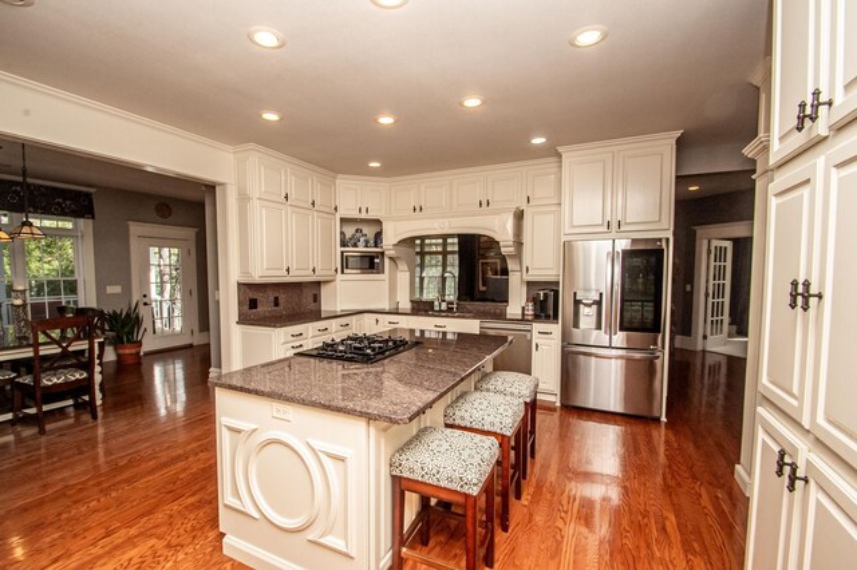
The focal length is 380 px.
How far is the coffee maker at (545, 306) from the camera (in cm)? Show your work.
Edge pixels: (545, 288), (545, 319)
Physical span: about 34.6 cm
Span in the image = 319 - 288 = 31 px
Depth = focal length * physical span / span in the image = 380 * 34.6 / 31 = 424.1 cm
